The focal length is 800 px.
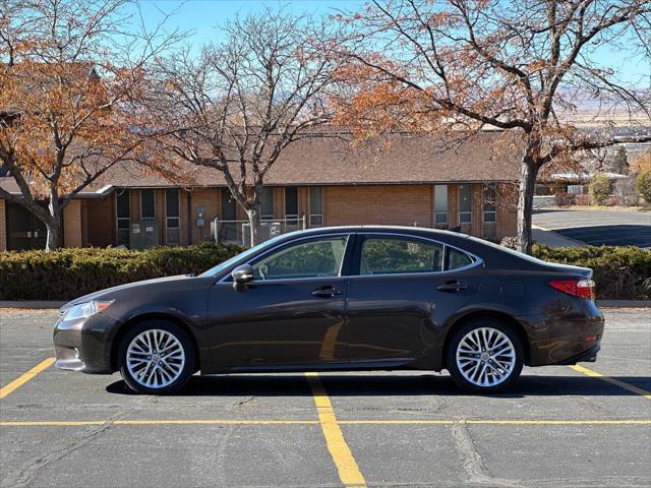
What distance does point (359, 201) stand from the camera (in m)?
32.9

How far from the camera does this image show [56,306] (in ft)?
52.4

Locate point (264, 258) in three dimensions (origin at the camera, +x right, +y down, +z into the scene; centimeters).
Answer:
(-56, 14, 748)

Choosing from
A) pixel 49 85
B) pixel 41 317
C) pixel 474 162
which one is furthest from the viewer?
pixel 474 162

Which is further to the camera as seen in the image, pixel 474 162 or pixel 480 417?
pixel 474 162

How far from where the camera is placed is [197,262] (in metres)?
17.1

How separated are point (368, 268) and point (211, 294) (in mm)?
1467

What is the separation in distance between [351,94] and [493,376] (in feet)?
38.3

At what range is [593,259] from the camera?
16594 millimetres

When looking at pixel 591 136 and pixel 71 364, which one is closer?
pixel 71 364

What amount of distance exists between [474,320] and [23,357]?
5673mm

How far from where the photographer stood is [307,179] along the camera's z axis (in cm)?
3184

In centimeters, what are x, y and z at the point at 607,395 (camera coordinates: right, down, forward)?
(265, 143, 754)

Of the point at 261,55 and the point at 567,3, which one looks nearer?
the point at 567,3

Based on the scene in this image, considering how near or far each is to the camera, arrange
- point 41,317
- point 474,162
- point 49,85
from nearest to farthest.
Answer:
point 41,317
point 49,85
point 474,162

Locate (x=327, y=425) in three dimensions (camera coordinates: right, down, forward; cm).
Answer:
(1, 145, 640)

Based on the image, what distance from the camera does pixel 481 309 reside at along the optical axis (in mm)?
7316

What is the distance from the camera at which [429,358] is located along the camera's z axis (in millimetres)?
7340

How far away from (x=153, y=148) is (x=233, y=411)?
1272 centimetres

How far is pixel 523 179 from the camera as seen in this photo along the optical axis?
17.4 meters

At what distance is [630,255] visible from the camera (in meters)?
16.7

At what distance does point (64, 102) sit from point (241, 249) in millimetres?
4877

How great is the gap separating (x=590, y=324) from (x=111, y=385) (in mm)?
4646
